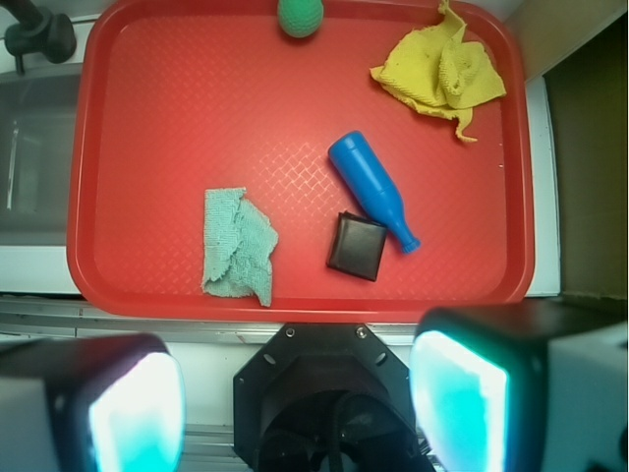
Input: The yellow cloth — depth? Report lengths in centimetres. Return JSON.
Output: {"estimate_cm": 28.0}
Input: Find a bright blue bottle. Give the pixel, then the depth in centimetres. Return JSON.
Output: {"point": [373, 190], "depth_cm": 26.5}
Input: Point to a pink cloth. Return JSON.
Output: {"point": null}
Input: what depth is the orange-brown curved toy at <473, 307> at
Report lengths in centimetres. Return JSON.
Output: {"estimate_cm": null}
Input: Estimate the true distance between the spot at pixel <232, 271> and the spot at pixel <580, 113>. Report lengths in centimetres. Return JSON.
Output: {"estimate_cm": 35.7}
